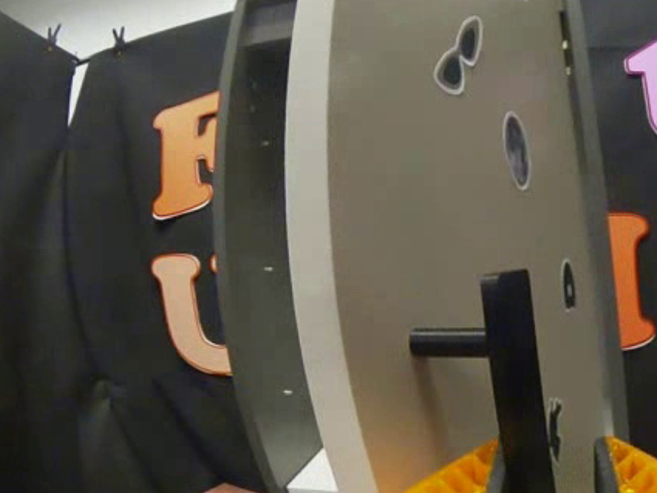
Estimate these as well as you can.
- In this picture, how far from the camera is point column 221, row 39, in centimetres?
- About 111.4 centimetres.
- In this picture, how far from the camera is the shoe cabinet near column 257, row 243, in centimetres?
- About 54.1 centimetres.
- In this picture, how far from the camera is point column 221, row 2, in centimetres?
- About 132.2 centimetres.
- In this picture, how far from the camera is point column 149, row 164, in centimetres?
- About 112.2 centimetres.
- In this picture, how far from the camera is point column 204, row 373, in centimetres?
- About 103.2 centimetres.
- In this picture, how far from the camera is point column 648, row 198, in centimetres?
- About 82.5 centimetres.
